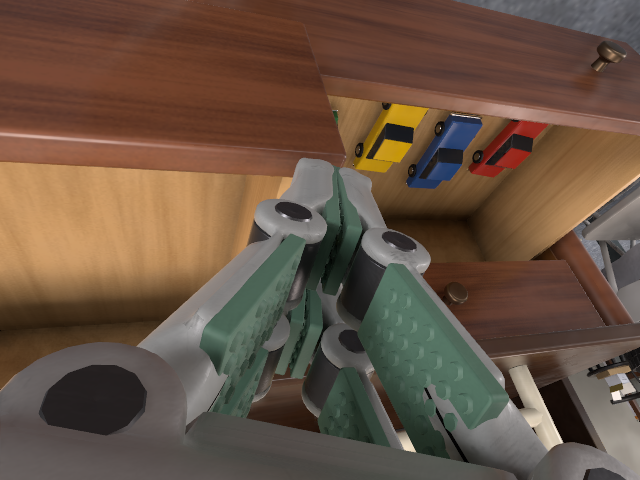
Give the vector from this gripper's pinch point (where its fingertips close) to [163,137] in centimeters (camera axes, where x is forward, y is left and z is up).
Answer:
(2.8, 5.9, 4.4)

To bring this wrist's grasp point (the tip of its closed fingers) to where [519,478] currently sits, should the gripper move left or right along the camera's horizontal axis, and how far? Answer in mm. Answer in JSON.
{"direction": "right", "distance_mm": 28}

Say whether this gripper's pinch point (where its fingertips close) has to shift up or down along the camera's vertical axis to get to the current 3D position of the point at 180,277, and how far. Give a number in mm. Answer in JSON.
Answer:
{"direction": "down", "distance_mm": 36}

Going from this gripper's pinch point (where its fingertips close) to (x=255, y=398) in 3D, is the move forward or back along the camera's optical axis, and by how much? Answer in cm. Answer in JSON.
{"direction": "back", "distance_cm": 2.7}

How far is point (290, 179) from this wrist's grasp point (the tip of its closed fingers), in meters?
0.093

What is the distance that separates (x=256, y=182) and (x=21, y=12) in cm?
14.7

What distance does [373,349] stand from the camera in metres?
0.083

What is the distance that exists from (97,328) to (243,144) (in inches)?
16.00

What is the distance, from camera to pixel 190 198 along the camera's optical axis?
0.327 m

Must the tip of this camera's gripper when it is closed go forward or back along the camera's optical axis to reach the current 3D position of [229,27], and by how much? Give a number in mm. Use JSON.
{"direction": "forward", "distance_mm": 88}

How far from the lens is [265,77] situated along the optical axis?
200 mm

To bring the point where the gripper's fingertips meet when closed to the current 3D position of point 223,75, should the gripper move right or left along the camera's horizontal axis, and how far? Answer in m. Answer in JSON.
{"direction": "left", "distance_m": 0.044}

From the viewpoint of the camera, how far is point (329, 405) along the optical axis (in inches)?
3.86

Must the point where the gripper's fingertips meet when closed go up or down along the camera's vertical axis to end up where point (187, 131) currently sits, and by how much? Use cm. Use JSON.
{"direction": "up", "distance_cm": 4.8}

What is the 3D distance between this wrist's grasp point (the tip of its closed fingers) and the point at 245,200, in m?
0.205

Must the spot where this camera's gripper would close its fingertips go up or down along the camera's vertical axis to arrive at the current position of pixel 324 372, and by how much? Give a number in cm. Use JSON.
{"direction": "down", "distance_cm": 2.9}

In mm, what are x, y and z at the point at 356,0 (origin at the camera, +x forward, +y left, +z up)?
(380, -35, 227)

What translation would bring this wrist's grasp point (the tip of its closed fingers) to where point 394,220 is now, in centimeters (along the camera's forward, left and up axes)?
(64.2, -14.5, 4.1)

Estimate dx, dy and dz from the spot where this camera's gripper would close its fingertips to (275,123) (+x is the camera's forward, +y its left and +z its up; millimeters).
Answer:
(52, 18, 57)
